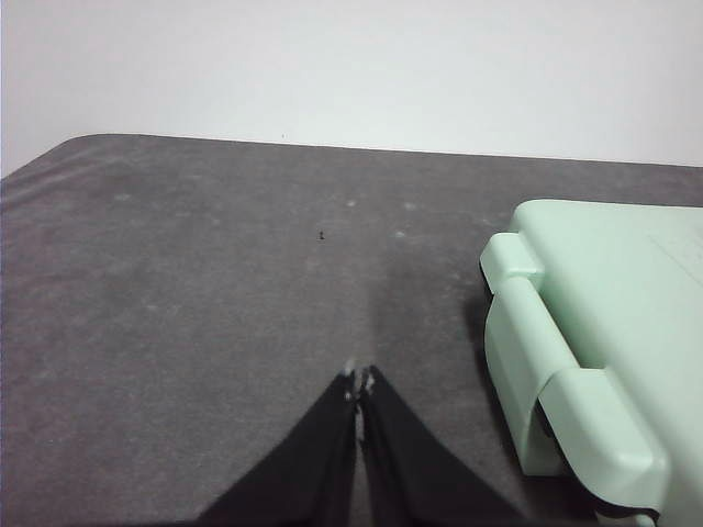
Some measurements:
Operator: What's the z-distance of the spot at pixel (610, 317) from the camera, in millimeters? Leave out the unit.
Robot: 227
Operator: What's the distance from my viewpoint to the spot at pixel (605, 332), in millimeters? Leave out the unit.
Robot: 221
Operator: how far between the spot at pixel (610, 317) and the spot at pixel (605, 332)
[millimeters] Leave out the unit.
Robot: 10
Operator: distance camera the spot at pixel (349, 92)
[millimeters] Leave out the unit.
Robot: 671
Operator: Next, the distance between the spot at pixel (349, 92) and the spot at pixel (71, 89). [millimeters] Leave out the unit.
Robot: 368
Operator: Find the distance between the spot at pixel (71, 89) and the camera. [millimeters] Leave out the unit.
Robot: 664
